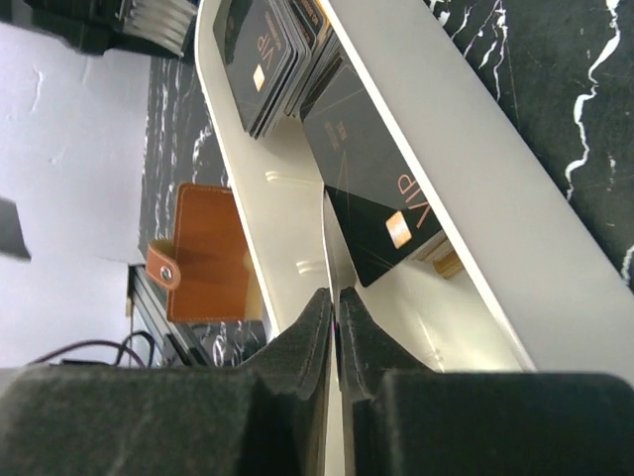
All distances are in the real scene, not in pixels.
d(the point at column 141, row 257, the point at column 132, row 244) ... 27 mm
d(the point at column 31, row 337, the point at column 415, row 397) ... 832 mm
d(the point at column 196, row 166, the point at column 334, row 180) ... 357 mm
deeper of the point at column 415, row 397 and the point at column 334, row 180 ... The point at column 334, row 180
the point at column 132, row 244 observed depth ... 751 mm
